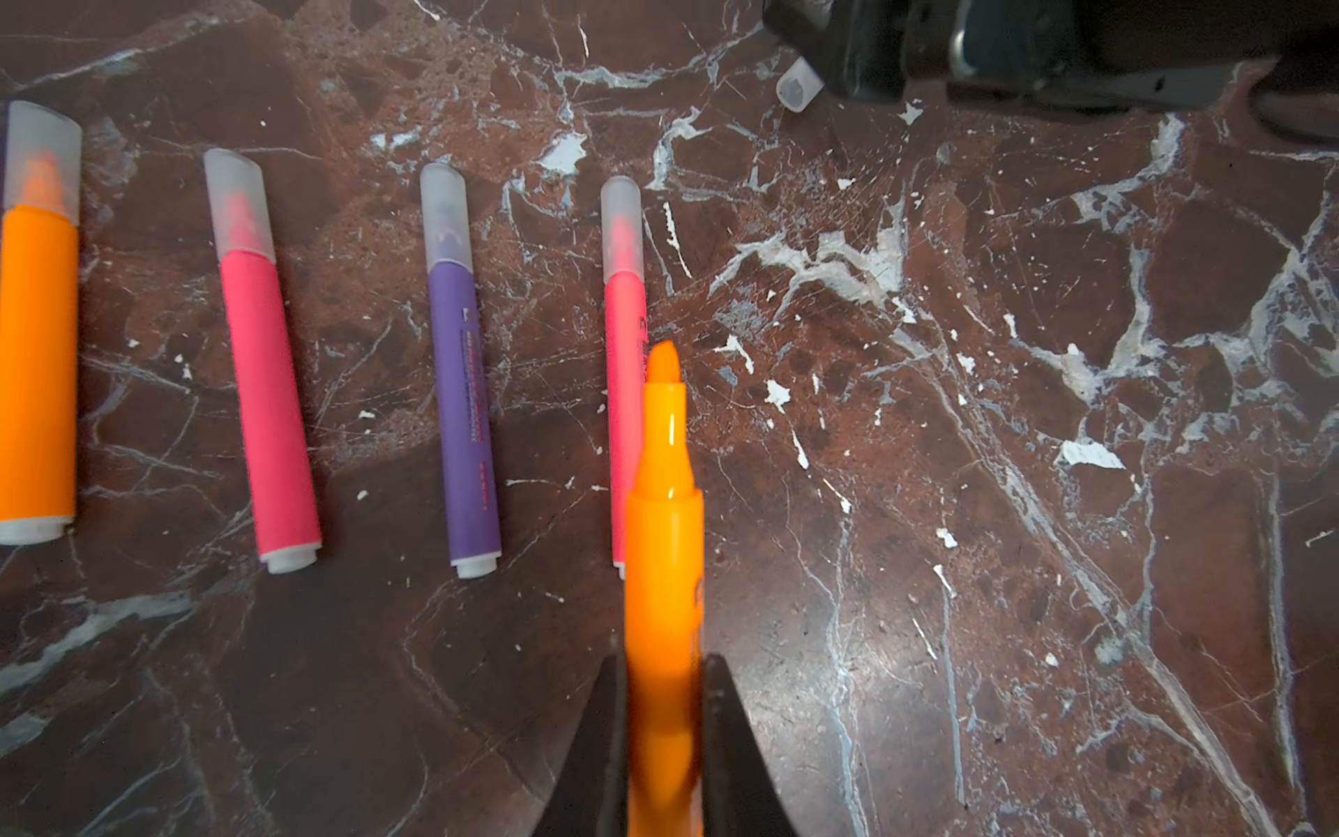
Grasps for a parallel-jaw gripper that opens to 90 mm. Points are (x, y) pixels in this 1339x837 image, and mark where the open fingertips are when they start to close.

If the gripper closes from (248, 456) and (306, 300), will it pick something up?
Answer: No

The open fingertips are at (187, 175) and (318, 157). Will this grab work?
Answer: No

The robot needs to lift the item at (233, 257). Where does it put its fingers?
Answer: [[218, 370], [328, 342]]

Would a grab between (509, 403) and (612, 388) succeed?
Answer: No

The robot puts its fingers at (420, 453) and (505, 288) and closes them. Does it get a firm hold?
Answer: No

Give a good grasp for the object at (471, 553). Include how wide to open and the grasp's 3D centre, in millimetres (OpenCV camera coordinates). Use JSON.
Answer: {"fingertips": [[409, 372], [517, 358]], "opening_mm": 37, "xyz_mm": [-72, -17, 167]}

